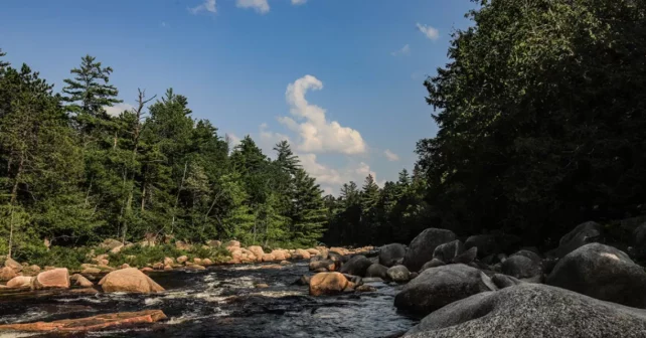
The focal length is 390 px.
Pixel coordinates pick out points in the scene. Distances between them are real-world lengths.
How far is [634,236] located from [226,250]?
86.0 feet

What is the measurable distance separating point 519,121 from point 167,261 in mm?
22222

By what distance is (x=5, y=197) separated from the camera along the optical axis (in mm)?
21000

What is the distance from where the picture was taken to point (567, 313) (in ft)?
10.1

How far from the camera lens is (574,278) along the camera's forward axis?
9.31 m

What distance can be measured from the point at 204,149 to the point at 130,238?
16.0 metres

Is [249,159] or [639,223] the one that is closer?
[639,223]

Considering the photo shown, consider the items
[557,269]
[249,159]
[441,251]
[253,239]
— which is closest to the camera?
[557,269]

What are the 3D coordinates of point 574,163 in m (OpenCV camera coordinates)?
(10.84, -0.24, 16.78)

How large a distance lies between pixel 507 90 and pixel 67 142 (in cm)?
2469

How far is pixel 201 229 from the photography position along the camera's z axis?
38562mm

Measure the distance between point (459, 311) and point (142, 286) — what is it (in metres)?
12.3

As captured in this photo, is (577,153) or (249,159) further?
(249,159)

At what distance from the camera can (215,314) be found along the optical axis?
10.6m

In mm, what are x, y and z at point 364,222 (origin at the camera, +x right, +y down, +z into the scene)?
(8472, 10922, 78875)

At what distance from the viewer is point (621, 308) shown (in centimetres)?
404

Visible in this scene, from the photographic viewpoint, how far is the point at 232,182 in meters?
44.8

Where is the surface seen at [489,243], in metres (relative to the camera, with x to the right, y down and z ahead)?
(8.98, 4.04, 20.95)

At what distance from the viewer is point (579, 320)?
9.85 feet

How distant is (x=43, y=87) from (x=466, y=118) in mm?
33011

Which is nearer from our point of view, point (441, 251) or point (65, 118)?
point (441, 251)

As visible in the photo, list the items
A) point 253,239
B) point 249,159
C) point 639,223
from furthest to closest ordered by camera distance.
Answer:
point 249,159 → point 253,239 → point 639,223

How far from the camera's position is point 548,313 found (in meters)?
3.12
